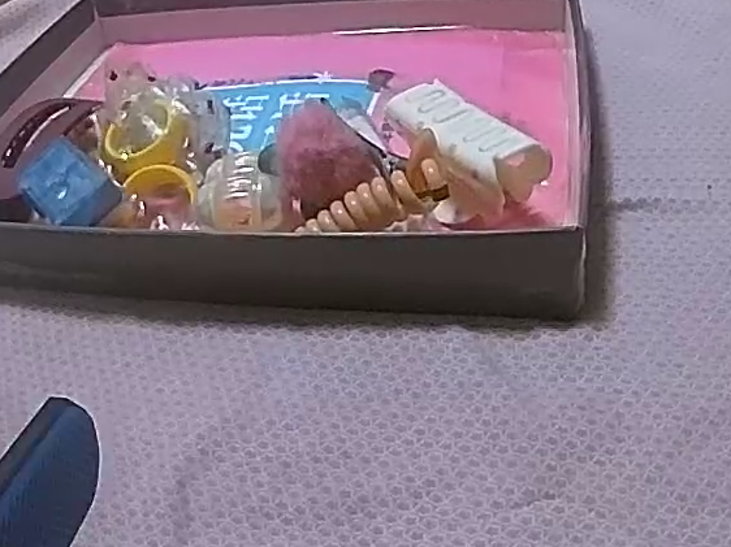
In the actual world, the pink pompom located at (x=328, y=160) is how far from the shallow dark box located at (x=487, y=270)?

~7.1 cm

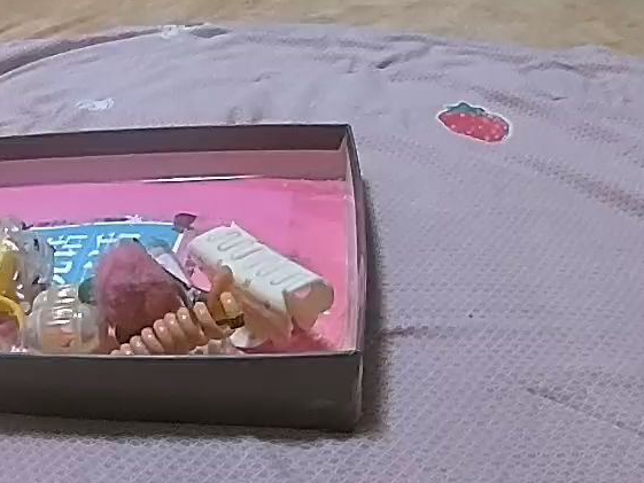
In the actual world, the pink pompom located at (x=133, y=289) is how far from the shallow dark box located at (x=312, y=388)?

~8.5 cm

